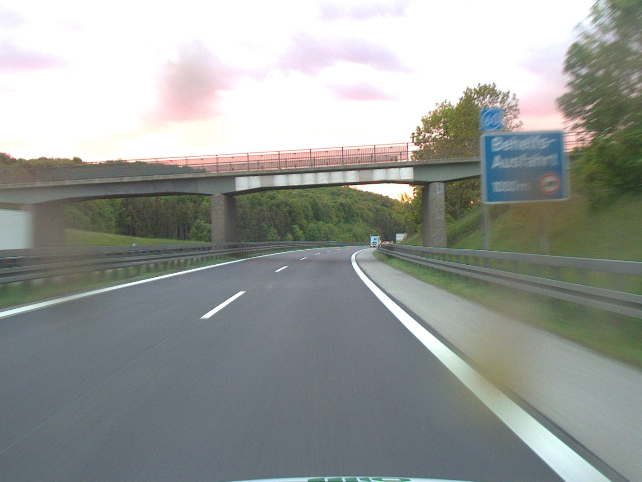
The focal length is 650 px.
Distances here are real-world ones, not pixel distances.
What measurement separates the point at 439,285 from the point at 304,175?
84.1 feet

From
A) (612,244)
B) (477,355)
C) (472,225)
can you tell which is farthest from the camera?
(472,225)

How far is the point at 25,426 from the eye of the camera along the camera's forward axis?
5.32 m

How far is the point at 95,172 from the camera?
4752cm

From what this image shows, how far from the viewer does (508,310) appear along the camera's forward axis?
13.7m

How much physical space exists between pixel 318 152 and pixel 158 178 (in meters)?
11.7

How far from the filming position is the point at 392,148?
147ft

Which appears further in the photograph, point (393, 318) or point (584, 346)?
point (393, 318)

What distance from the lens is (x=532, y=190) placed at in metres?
19.1

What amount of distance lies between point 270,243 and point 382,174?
25.9 meters

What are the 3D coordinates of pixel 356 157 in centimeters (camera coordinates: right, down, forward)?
(250, -555, 4501)

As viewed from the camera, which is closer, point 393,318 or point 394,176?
point 393,318

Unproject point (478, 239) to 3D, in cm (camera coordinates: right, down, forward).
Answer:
(934, -5, 3837)

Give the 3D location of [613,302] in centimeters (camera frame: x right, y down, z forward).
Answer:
(441, 88, 976)

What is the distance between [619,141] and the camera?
2582 cm

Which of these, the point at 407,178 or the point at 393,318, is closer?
the point at 393,318

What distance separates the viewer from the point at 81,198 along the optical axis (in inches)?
1884

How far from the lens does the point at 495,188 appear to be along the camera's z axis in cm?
1913

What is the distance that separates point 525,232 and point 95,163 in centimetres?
3144

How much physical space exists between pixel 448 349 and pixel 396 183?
134 ft

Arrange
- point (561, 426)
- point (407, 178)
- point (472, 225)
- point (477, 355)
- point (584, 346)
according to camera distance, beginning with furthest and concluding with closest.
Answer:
point (472, 225) > point (407, 178) > point (584, 346) > point (477, 355) > point (561, 426)

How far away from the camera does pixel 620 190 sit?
25445 mm

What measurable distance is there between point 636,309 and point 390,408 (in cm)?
489
